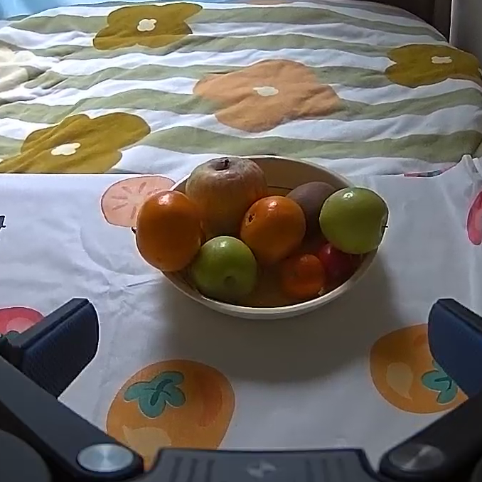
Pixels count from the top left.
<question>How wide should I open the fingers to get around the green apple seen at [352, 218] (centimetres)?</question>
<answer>approximately 5.3 cm</answer>
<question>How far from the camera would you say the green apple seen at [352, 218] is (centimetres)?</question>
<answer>approximately 41.1 cm</answer>
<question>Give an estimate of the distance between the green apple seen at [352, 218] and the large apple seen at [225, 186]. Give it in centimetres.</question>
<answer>approximately 11.3 cm</answer>
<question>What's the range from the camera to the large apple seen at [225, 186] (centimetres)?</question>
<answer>approximately 45.4 cm</answer>
